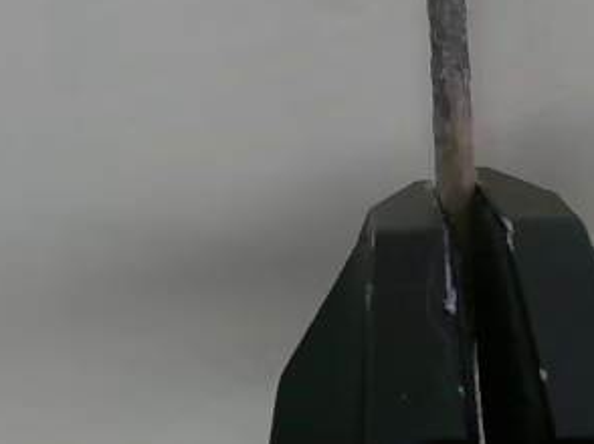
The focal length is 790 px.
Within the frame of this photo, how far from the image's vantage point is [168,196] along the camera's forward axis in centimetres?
10.9

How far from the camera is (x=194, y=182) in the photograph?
108 millimetres

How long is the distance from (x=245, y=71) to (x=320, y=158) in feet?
0.050

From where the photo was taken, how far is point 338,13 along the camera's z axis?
0.332ft

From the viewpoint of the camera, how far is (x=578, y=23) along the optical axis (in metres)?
0.096

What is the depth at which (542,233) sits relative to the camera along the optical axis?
0.242 ft

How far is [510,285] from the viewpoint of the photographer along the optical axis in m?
0.070

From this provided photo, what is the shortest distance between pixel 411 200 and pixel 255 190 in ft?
0.093

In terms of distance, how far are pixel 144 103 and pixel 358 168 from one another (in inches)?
1.21

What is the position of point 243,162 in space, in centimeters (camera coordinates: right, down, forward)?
(-0.7, -0.8, 10.6)

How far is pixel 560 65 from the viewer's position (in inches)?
3.80

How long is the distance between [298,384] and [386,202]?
0.024 metres

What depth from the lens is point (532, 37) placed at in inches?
3.80

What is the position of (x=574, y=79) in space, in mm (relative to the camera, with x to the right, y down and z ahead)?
(35, -18, 97)

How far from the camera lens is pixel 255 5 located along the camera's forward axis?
0.104 m

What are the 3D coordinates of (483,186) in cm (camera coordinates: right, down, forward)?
(2.0, -0.4, 8.5)
